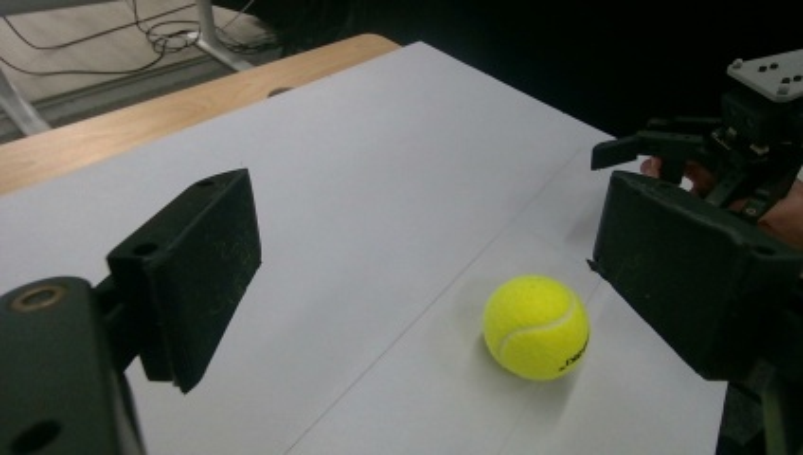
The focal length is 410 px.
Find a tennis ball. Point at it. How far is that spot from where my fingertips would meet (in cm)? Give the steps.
Where the fingertips would meet: at (419, 209), depth ~ 10.8 cm
Tennis ball: at (536, 328), depth ~ 24.3 cm
Forward = object depth - fingertip depth = 24.3 - 10.8 = 13.5 cm
Right of the fingertips ~ 7.6 cm
Down from the fingertips ~ 6.5 cm
Total distance = sqrt(forward**2 + right**2 + down**2) = sqrt(13.5**2 + 7.6**2 + 6.5**2) = 16.8 cm
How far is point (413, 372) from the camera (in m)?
0.27
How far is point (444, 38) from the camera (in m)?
1.39
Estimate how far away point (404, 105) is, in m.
0.51
